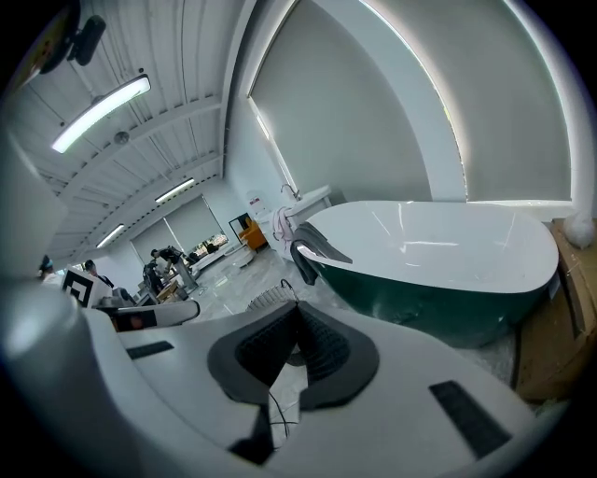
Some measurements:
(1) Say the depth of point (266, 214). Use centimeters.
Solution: approx. 277.8 cm
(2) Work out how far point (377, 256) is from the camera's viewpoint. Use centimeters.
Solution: approx. 96.0 cm
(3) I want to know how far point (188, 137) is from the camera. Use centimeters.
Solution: approx. 202.6 cm
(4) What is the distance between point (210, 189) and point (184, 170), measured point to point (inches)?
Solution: approx. 69.5 in
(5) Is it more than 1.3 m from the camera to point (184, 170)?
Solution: yes
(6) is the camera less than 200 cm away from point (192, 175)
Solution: no
